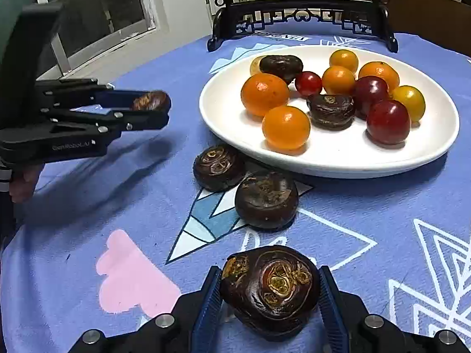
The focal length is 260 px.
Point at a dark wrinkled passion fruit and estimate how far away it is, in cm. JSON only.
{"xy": [270, 285], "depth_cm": 10.4}
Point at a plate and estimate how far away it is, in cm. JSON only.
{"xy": [330, 154], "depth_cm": 19.7}
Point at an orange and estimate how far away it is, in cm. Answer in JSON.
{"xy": [263, 92], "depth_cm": 21.1}
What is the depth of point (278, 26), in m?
0.471
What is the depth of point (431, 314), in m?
0.116
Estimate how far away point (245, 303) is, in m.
0.101
